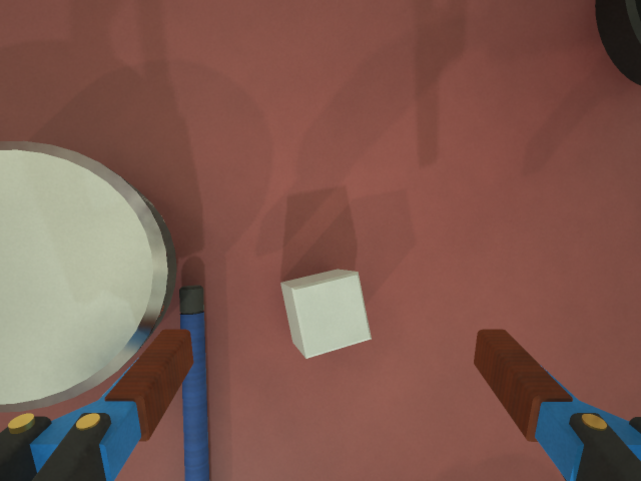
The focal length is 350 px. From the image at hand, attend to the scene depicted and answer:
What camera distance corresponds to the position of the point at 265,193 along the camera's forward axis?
16.5 cm

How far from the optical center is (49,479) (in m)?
0.07

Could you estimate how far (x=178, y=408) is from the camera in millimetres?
151

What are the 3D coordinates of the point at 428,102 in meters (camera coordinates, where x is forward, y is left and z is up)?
(0.190, -0.058, 0.074)

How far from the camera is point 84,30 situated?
147 mm

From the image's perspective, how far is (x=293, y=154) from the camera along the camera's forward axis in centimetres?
16.9

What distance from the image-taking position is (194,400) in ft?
0.47

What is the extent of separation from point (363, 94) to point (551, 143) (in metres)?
0.12

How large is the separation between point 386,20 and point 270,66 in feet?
0.23

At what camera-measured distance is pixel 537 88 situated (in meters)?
0.21

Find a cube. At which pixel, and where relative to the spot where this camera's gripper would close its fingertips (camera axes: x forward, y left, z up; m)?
(326,312), offset (0.016, 0.002, 0.009)

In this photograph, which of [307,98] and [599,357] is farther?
[599,357]

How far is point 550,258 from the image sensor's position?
209 millimetres

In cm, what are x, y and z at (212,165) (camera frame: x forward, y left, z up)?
(15.9, 4.8, 3.3)

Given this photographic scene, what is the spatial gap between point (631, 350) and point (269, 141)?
0.837ft

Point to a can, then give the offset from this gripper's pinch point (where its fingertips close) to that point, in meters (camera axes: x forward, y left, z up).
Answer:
(74, 274), offset (-0.013, 0.082, 0.027)

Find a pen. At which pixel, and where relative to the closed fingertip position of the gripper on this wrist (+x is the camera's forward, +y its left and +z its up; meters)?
(194, 387), offset (0.019, 0.056, -0.022)

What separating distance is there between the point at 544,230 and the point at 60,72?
0.25 m

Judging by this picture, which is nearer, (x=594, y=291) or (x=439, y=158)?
(x=439, y=158)
